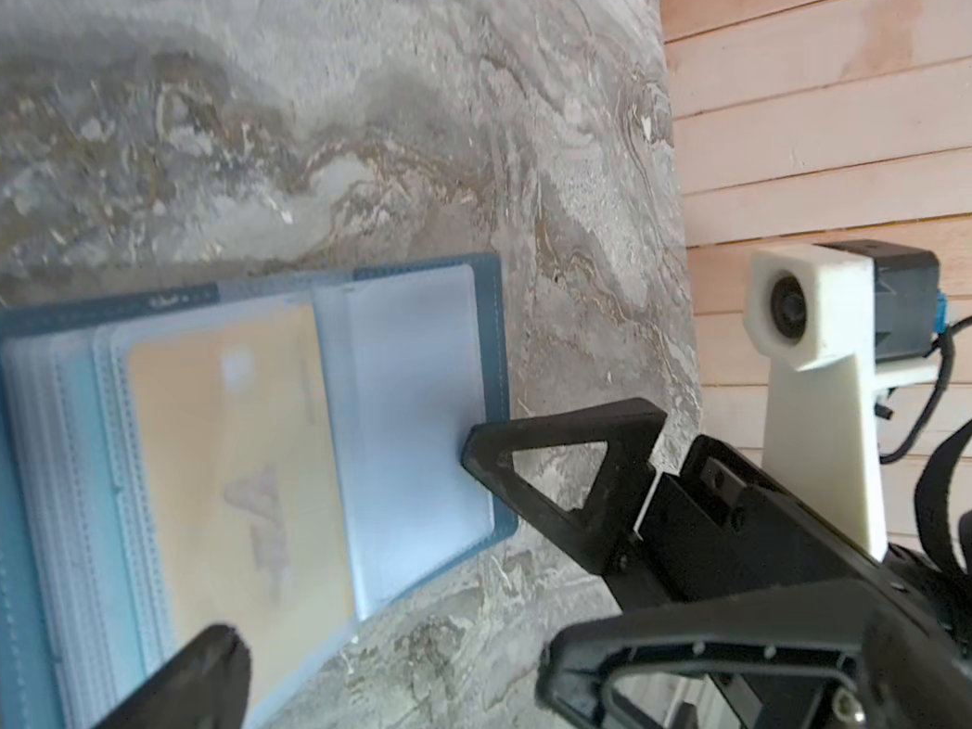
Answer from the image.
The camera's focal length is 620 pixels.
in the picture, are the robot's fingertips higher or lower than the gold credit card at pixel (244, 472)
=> lower
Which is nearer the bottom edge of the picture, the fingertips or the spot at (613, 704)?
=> the spot at (613, 704)
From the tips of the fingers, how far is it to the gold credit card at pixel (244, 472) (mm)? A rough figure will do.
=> ~94 mm
